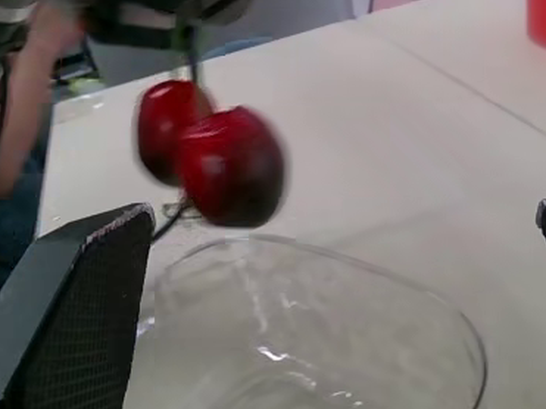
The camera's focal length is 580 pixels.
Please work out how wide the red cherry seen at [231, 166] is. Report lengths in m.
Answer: 0.026 m
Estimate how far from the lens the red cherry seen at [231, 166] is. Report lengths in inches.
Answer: 5.4 in
